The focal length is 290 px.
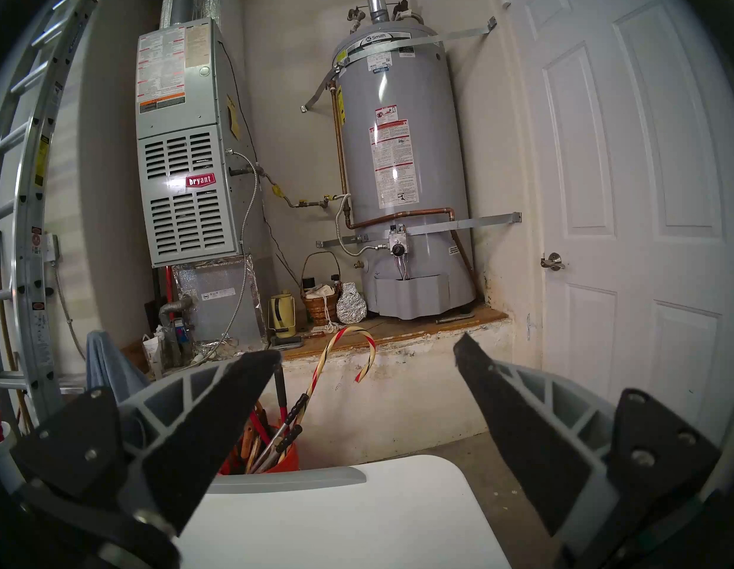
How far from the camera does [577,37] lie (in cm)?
69.9

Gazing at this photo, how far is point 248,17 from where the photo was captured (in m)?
1.589

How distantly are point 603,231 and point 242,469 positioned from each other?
4.996 feet

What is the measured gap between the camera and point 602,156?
0.767m

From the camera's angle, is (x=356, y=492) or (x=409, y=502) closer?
(x=409, y=502)

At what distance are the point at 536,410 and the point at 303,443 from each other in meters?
1.400

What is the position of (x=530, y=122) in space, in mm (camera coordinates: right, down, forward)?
(649, -638, 1030)

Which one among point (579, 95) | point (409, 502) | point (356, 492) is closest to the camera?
point (409, 502)

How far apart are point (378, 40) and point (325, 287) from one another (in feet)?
4.037

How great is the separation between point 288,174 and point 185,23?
3.212 feet

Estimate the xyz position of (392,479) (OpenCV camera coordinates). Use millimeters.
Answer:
(31, 232, 322)

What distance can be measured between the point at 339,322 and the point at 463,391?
0.713 m

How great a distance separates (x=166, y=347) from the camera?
3.920 feet

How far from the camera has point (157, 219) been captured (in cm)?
102.7

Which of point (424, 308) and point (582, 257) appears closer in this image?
point (582, 257)

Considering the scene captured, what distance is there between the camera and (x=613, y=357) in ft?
2.753

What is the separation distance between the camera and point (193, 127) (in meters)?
1.000

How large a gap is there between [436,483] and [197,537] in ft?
0.886

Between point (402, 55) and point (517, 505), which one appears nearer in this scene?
point (517, 505)

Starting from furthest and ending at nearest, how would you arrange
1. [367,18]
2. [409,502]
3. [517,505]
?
1. [367,18]
2. [517,505]
3. [409,502]

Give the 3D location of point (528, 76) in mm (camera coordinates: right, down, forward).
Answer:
(635, -814, 968)

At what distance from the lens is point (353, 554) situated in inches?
9.12

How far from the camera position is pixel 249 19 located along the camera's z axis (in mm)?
1592
